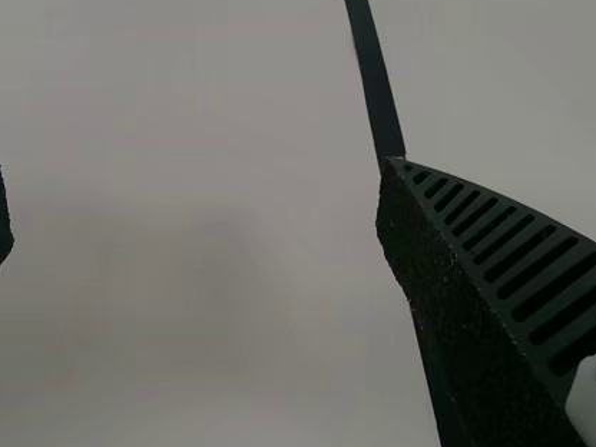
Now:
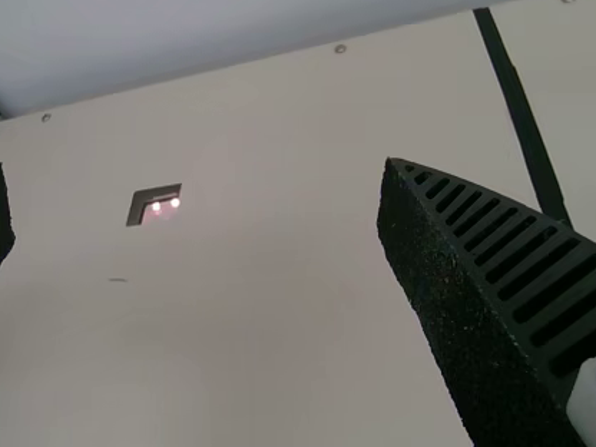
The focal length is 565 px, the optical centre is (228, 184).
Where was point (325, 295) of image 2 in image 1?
[67, 243]
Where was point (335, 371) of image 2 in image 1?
[55, 361]
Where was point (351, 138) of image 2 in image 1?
[153, 40]
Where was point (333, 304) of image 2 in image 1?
[74, 257]
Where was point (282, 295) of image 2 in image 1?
hidden
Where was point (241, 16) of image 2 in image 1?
out of view
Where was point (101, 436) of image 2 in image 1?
out of view
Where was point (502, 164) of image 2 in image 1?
[338, 102]
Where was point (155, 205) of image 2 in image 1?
out of view
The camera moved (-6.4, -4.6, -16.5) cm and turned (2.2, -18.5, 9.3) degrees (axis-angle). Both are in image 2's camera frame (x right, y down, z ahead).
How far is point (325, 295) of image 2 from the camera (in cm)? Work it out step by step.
In image 1: (67, 243)
Lens distortion: small
With the camera's turn undone = (67, 243) rotated by (-2.2, 18.5, -9.3) degrees = (265, 273)
Shift in x = 265 − 325 = -60 px
Pixels from centre = 265 − 228 = 37 px
Depth = (focal length × move right − pixels from centre × move ahead) / shift = (565 × (-6.4) − 37 × (-16.5)) / (-60) = (-3616 − (-610.5)) / (-60) = -3005.5 / (-60) = 50.1 cm
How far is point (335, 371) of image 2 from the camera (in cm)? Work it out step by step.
In image 1: (55, 361)
Lens distortion: small
With the camera's turn undone = (55, 361) rotated by (-2.2, 18.5, -9.3) degrees = (272, 389)
Shift in x = 272 − 335 = -63 px
Pixels from centre = 272 − 228 = 44 px
Depth = (focal length × move right − pixels from centre × move ahead) / shift = (565 × (-6.4) − 44 × (-16.5)) / (-63) = (-3616 − (-726)) / (-63) = -2890 / (-63) = 45.9 cm
